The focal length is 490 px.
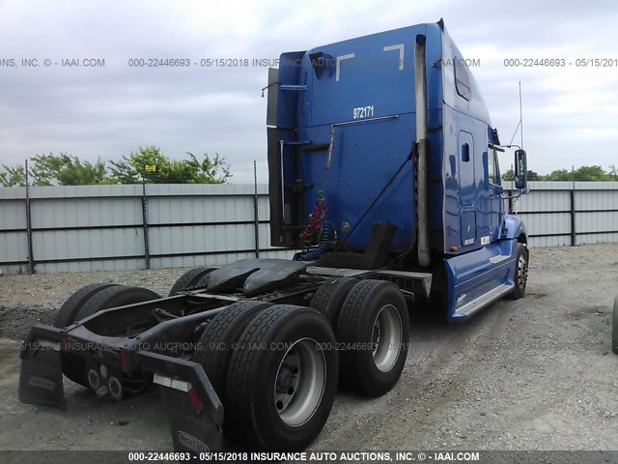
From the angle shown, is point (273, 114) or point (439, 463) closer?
point (439, 463)

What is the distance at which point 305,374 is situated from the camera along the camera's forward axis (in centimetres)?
360

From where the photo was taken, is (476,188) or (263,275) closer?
(263,275)

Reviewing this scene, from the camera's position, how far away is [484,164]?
23.5ft

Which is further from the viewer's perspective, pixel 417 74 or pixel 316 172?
pixel 316 172

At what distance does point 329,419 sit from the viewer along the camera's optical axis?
390 cm

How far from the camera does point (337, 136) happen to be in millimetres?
6344

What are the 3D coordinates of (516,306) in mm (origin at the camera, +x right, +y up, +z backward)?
(3384, -1223, -7988)

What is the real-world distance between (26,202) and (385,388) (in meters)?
10.4

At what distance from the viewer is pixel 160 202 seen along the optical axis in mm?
12094

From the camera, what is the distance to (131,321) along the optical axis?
4.22 m

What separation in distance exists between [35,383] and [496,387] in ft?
13.0

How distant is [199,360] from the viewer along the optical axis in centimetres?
318

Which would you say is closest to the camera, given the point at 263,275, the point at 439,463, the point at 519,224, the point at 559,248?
the point at 439,463

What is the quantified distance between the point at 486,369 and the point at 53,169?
97.6ft

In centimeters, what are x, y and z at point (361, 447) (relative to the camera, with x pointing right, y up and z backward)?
(37, -152, -345)

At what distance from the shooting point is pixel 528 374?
4.88 metres

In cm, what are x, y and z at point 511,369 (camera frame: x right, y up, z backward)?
(208, -142, -504)

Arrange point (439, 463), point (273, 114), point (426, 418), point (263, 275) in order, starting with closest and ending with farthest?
1. point (439, 463)
2. point (426, 418)
3. point (263, 275)
4. point (273, 114)

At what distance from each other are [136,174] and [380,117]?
2452cm

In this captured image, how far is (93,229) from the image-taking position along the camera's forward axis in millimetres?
11836

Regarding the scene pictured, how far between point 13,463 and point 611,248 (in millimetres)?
17849

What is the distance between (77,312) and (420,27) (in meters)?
4.78
